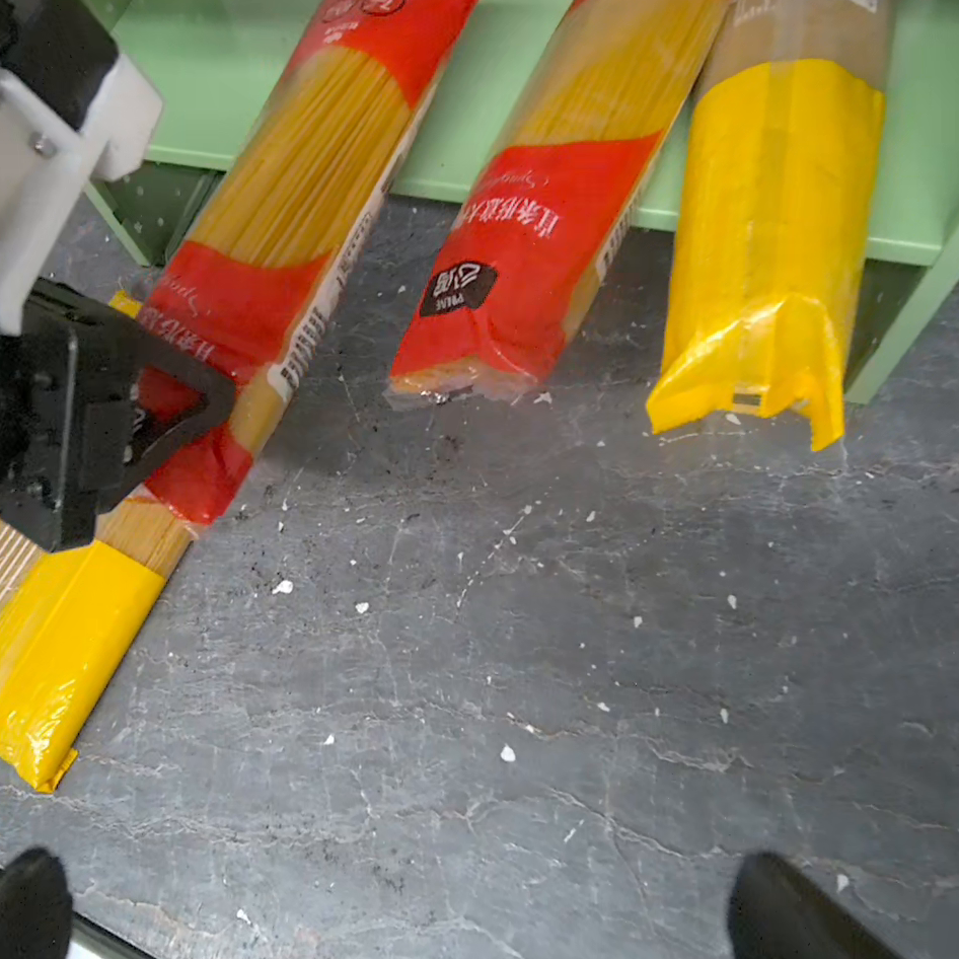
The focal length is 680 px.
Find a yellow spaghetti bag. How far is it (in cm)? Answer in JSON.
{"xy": [786, 134], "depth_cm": 27.2}
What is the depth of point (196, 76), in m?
0.41
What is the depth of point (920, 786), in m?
0.32
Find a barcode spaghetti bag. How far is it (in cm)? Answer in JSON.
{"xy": [536, 231], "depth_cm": 27.6}
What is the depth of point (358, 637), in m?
0.40
